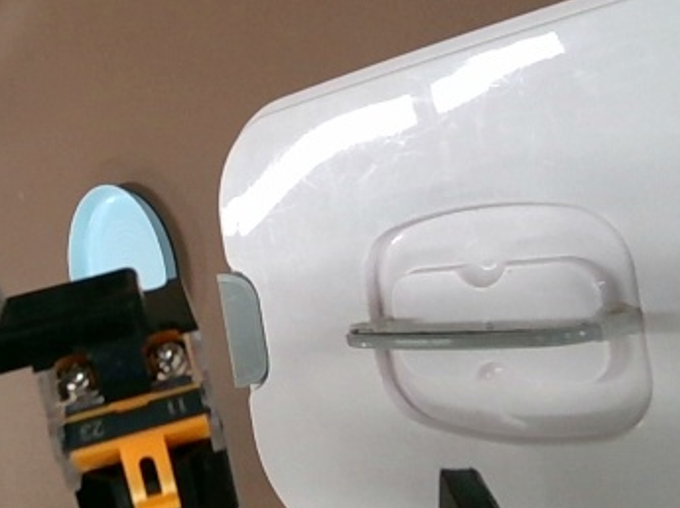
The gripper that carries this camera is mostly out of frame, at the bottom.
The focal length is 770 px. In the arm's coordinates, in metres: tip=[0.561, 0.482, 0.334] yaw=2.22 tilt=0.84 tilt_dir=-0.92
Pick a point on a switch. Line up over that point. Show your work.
Switch: at (144, 491)
Where the gripper would land: (581, 328)
Offset right in the picture ≈ -0.018 m
Offset up in the picture ≈ -0.006 m
Picture right, in the arm's axes = (cos(yaw), sin(yaw)) = (cos(2.22), sin(2.22)) = (-0.605, 0.797)
Picture up, in the arm's axes = (-sin(yaw), cos(yaw)) = (-0.797, -0.605)
Move = offset right × picture right + offset up × picture up = -0.018 × (-0.605, 0.797) + (-0.006) × (-0.797, -0.605) = (0.016, -0.011) m
Target = tip + move = (0.561, 0.482) + (0.016, -0.011) = (0.577, 0.471) m
Distance to move = √(0.016² + (-0.011)²) = 0.019 m
Lined up already (within 0.02 m)? 0.019 < 0.02, so yes
